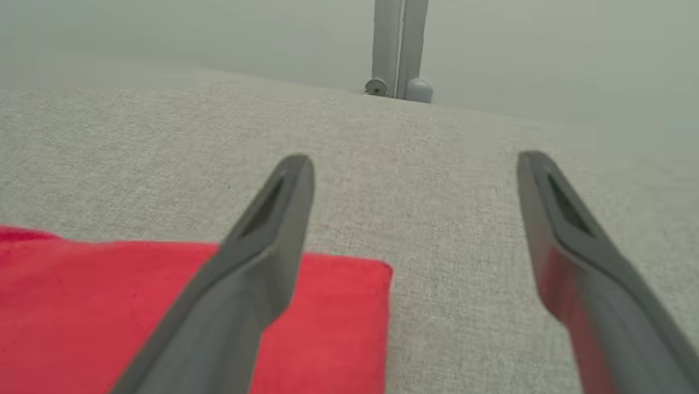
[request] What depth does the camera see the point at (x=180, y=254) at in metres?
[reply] approx. 0.223 metres
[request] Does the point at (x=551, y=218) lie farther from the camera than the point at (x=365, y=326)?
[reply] nope
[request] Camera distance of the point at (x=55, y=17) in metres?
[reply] approx. 0.824 metres
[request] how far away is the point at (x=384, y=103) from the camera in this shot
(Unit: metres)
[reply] approx. 0.426 metres
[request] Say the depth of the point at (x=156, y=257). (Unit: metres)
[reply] approx. 0.221 metres
